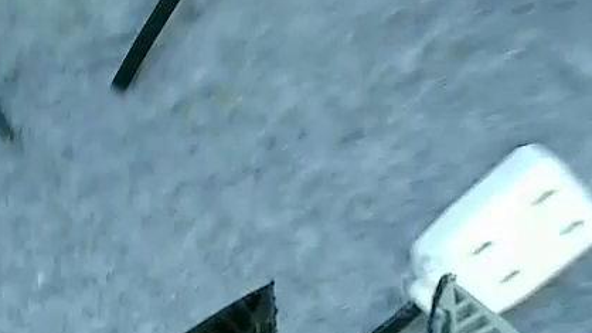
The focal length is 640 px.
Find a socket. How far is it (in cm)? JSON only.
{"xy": [511, 227], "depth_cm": 17.5}
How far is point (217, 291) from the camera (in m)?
0.207
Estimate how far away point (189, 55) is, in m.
0.187
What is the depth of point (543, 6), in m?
0.177
